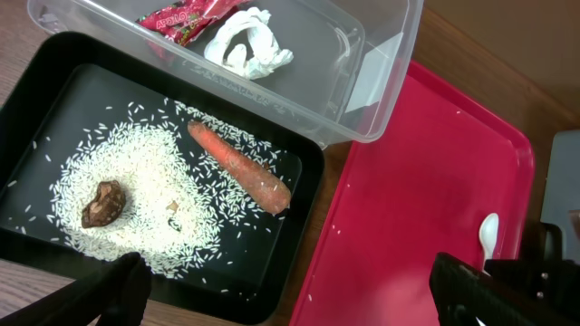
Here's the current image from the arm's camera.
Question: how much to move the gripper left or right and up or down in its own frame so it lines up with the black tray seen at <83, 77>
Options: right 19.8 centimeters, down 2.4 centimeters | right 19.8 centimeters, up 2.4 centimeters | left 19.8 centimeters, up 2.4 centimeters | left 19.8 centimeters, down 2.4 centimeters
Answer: left 19.8 centimeters, up 2.4 centimeters

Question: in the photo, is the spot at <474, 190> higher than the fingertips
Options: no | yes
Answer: yes

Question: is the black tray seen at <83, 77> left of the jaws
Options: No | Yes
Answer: Yes

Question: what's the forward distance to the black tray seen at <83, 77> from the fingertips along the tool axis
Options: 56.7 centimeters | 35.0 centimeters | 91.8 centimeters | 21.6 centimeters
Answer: 21.6 centimeters

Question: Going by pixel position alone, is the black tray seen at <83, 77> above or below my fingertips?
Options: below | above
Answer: above

